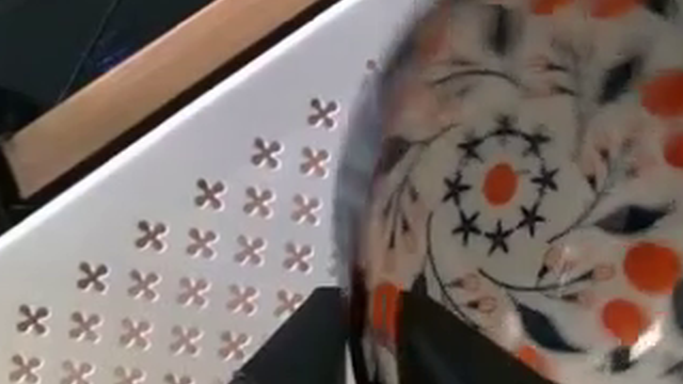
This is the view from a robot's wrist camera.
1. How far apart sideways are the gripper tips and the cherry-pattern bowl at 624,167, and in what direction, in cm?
Maybe 4.4 cm right.
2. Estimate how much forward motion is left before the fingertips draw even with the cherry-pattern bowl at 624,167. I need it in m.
About 0.022 m.
